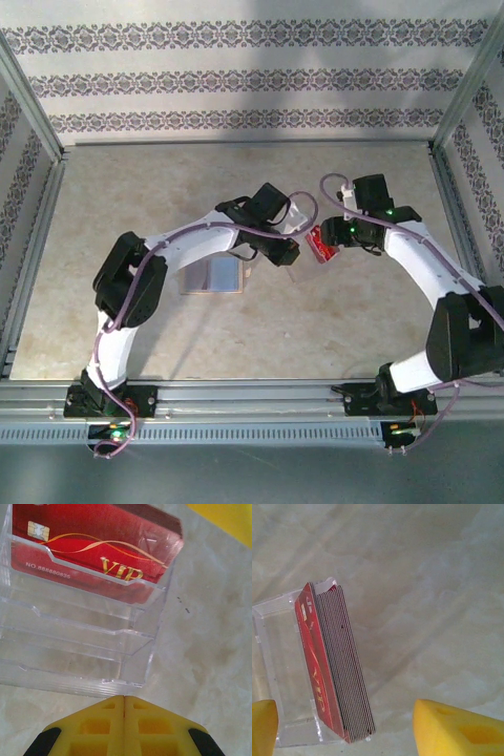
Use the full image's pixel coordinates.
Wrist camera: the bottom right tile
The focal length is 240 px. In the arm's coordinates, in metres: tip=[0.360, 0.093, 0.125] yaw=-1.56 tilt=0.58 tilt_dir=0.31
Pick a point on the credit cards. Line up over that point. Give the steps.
Credit cards: pixel (331, 662)
Where the gripper would land: (357, 694)
Offset right in the image ≈ -0.014 m
Offset up in the image ≈ 0.017 m
Image right, in the arm's axes = (cos(yaw), sin(yaw)) = (cos(-1.56), sin(-1.56)) = (0.011, -1.000)
Image up, in the arm's axes = (-sin(yaw), cos(yaw)) = (1.000, 0.011)
Move = offset right × image right + offset up × image up = -0.014 × (0.011, -1.000) + 0.017 × (1.000, 0.011) = (0.017, 0.014) m
Target = tip + move = (0.360, 0.093) + (0.017, 0.014) = (0.377, 0.107) m
Length of the move = √(0.017² + 0.014²) = 0.022 m
Lined up to begin with (within 0.02 m)? 0.022 ≥ 0.02, so no
